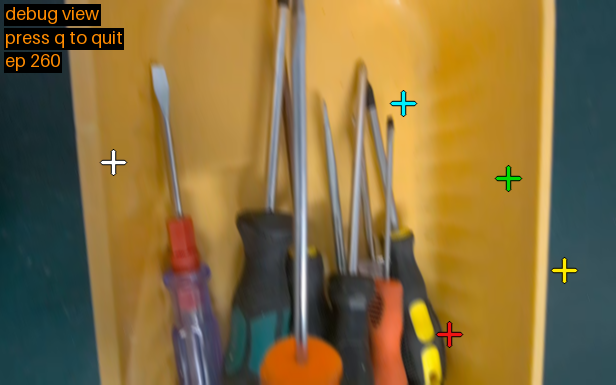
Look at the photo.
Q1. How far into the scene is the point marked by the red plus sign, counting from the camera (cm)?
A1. approx. 17.9 centimetres

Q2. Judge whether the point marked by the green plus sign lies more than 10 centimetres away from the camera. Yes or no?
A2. yes

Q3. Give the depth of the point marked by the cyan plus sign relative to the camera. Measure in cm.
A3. approx. 18.5 centimetres

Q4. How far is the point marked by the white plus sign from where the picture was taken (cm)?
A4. approx. 10.6 centimetres

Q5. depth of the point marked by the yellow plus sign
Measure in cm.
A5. approx. 22.6 centimetres

